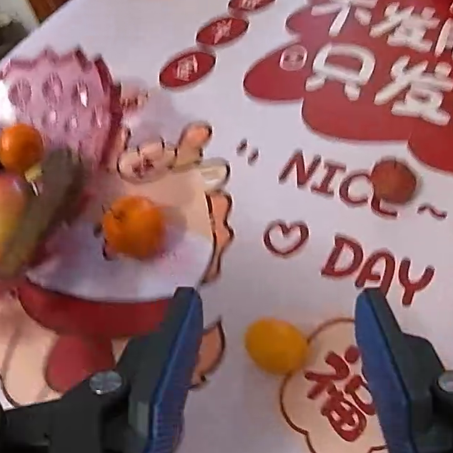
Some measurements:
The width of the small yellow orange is 39 mm.
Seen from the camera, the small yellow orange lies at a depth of 234 mm.
